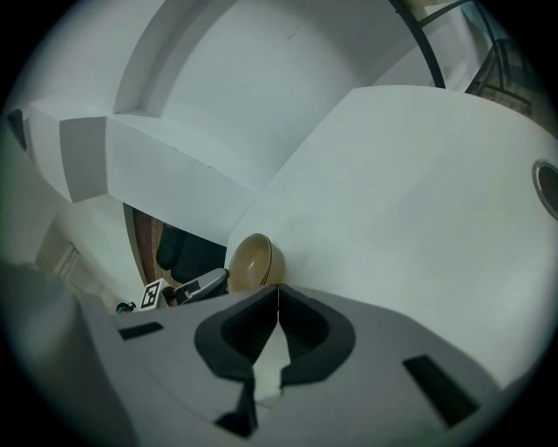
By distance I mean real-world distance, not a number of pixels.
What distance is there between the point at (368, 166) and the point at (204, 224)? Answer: Roughly 649 millimeters.
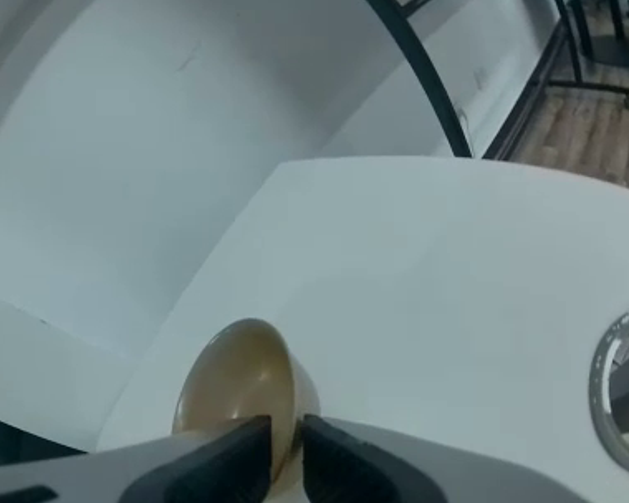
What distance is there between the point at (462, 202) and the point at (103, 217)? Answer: Roughly 647 millimeters.
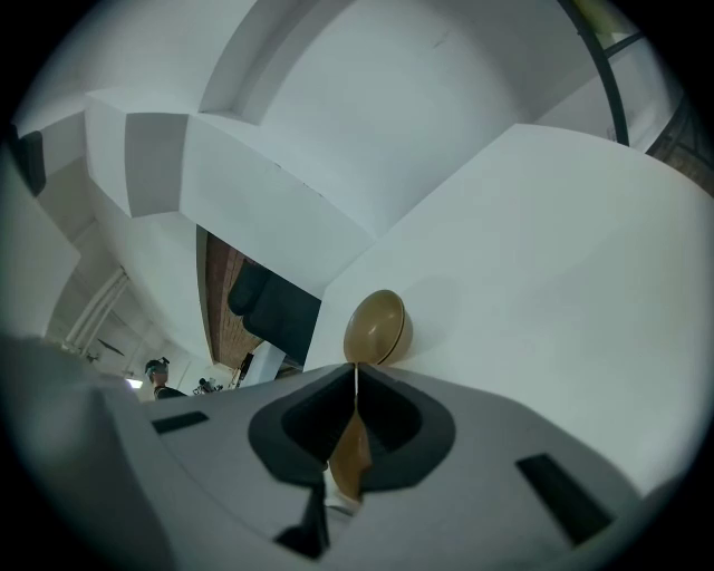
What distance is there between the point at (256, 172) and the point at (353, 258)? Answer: Roughly 393 millimeters.
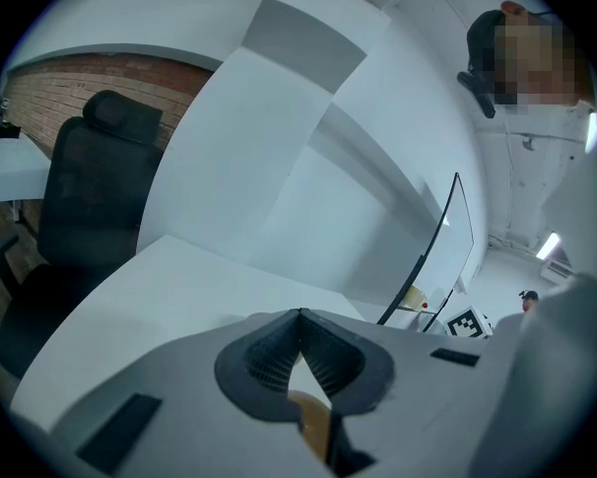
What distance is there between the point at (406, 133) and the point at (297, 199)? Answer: Roughly 692 millimeters.
